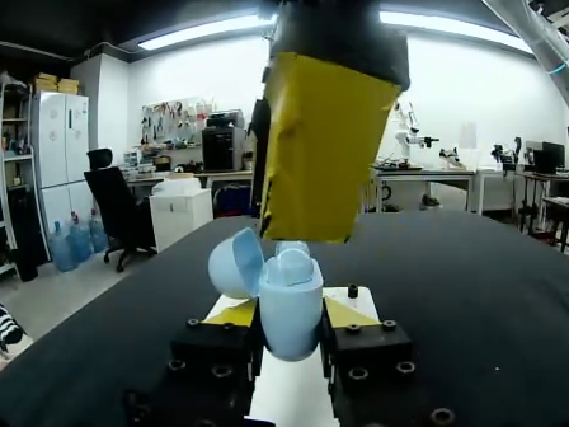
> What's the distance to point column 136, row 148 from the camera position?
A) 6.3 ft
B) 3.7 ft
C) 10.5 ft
C) 10.5 ft
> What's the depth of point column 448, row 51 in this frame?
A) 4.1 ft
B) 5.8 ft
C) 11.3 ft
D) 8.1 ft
D) 8.1 ft
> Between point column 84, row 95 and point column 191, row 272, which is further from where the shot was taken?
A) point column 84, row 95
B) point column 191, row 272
A) point column 84, row 95
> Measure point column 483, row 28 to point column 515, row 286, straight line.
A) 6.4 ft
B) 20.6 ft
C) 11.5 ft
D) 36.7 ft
C) 11.5 ft
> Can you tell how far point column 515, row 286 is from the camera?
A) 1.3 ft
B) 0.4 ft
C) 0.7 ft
C) 0.7 ft
